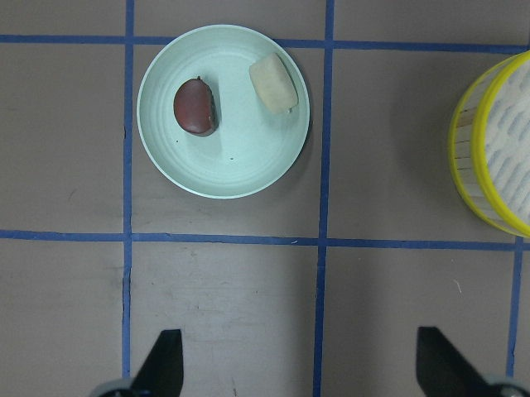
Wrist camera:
Prompt: In this gripper-camera shot, is the plate at (239, 179) positioned within 50 cm of the fingertips, measured point to point? True or false?
Response: true

Prompt: Name the horizontal side of the brown bun at (195, 107), as seen in the picture, where the gripper is.
Response: right

Prompt: For reaching the brown bun at (195, 107), does the plate at (239, 179) go up or down in the picture?
Response: up

Prompt: Which direction on screen, down or up, brings the plate at (239, 179) to the cream bun at (274, 83)?
Response: up

